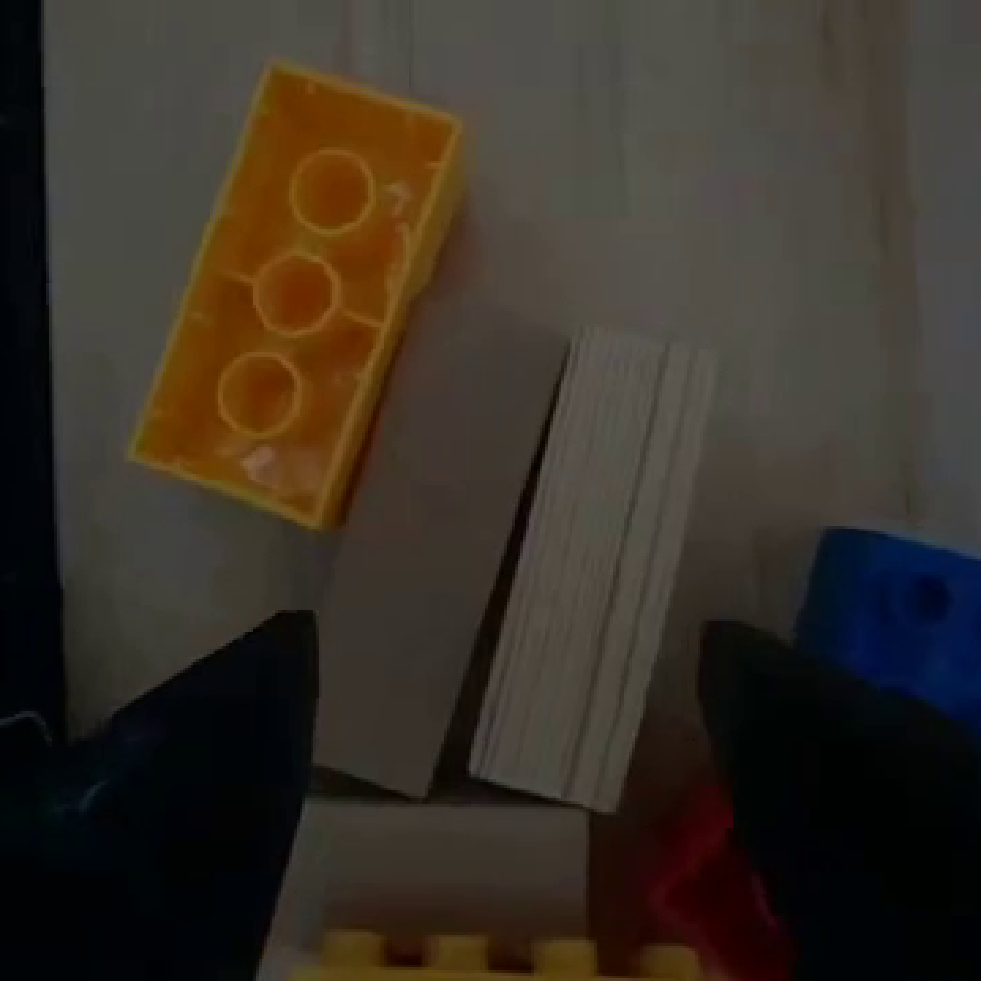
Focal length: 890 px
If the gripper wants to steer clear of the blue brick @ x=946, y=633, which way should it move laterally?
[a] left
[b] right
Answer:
a
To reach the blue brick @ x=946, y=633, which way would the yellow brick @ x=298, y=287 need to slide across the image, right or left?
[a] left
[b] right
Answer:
b
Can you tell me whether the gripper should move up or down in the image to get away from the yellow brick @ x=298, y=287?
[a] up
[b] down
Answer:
b
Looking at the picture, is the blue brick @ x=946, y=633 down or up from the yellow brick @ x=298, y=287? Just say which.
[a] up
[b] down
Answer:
b
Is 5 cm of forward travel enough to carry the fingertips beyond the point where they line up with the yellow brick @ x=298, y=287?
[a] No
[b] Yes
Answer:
b
